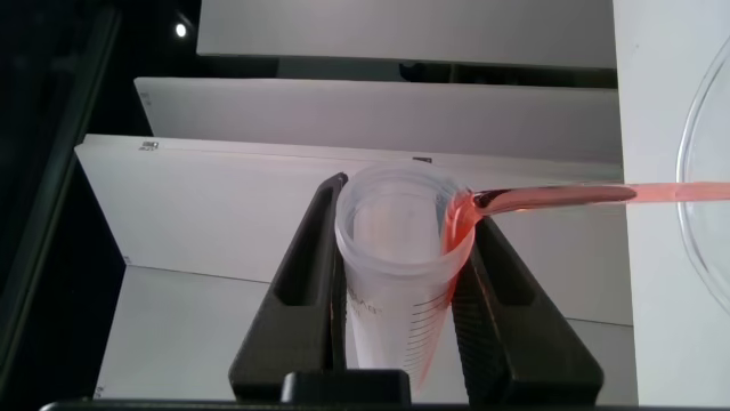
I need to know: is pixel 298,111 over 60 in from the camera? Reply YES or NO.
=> NO
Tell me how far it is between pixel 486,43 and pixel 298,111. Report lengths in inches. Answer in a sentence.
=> They're about 29.8 in apart.
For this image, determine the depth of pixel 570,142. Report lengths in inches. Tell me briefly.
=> About 37.5 in from the camera.
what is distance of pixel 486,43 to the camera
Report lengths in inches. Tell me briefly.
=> 52.2 in from the camera.
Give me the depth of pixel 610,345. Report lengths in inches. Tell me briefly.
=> 35.3 in or so.
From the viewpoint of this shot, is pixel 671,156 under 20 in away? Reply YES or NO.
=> YES
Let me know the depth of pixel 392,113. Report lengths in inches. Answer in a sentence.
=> I'd say 39.9 in.
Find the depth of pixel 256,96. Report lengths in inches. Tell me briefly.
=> About 42.0 in from the camera.
